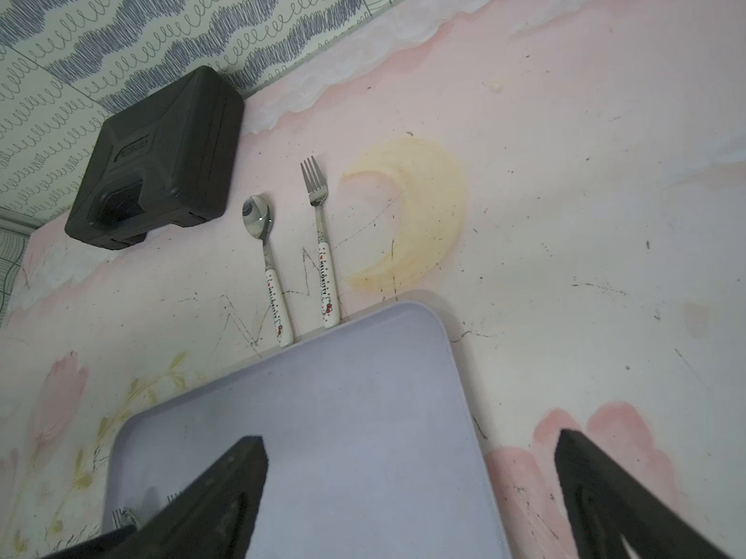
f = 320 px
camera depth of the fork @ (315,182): 36 cm
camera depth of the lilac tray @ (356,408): 26 cm
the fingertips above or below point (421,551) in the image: Above
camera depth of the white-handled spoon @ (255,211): 36 cm
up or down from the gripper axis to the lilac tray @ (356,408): Down
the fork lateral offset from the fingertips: Left by 11 cm
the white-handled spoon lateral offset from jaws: Left by 17 cm
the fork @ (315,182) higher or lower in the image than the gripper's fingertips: Higher
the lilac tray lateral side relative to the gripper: Left
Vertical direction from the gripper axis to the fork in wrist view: Up
